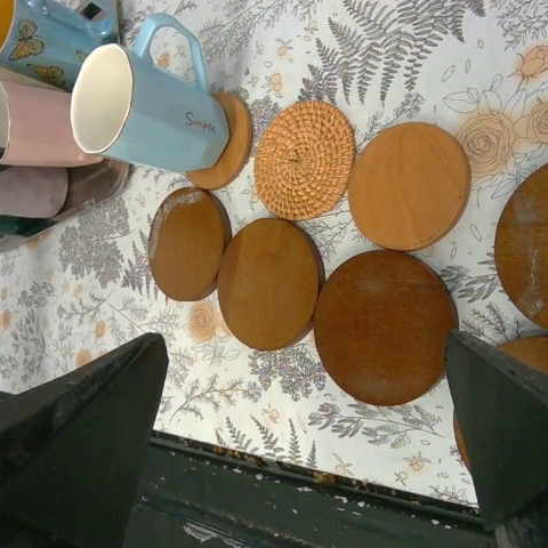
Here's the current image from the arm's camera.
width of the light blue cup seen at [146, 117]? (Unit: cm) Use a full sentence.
The light blue cup seen at [146, 117] is approximately 11.2cm in width.

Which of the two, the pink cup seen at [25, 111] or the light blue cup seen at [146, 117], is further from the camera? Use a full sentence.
Of the pink cup seen at [25, 111] and the light blue cup seen at [146, 117], the more remote from the camera is the pink cup.

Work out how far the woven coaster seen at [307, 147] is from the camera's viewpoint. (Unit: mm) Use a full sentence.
Along the camera's viewing axis, the woven coaster seen at [307, 147] is 395mm out.

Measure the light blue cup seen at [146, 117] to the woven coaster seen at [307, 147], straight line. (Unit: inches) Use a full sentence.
Between the light blue cup seen at [146, 117] and the woven coaster seen at [307, 147], the distance is 4.9in.

